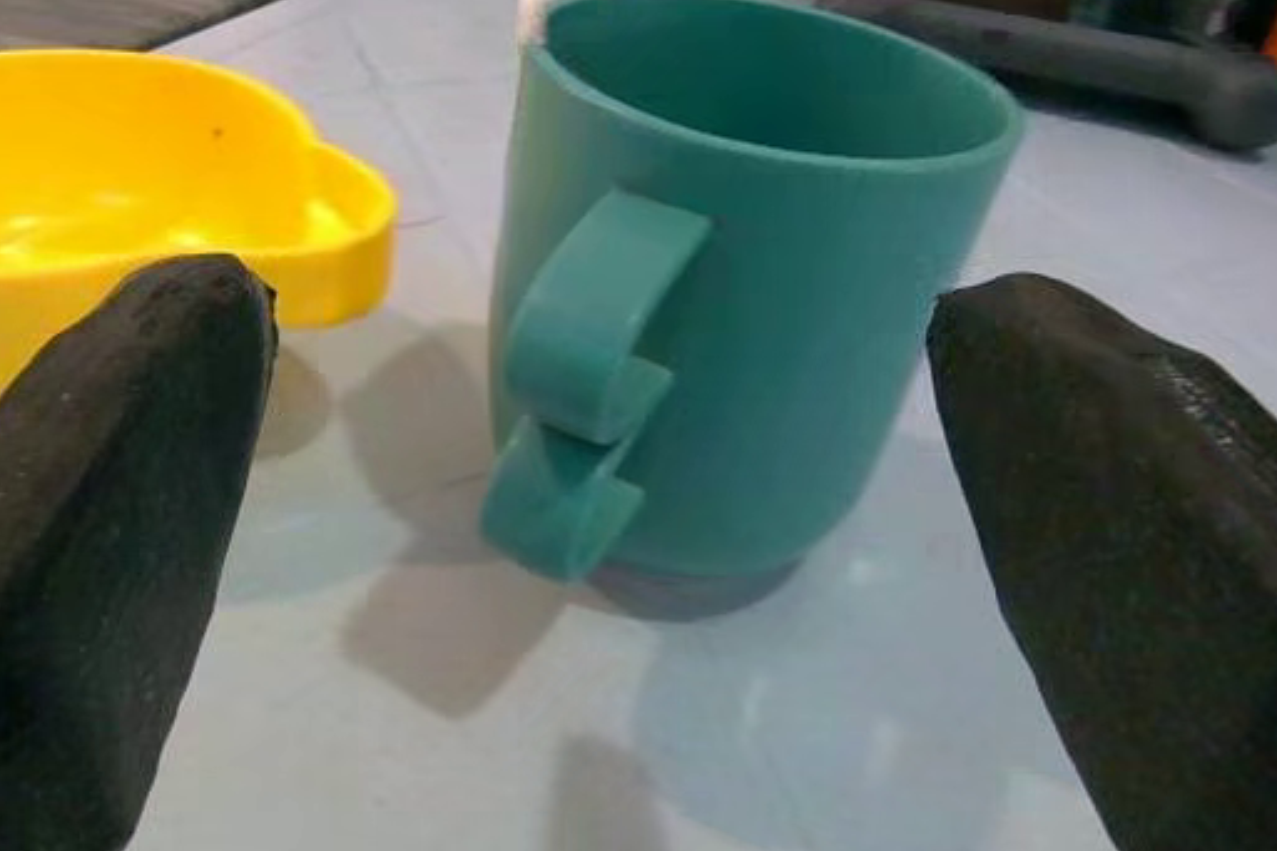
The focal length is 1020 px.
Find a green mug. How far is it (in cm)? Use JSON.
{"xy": [753, 182], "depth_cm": 13.9}
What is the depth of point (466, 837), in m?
0.15
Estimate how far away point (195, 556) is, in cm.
8.1
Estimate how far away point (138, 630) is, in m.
0.07
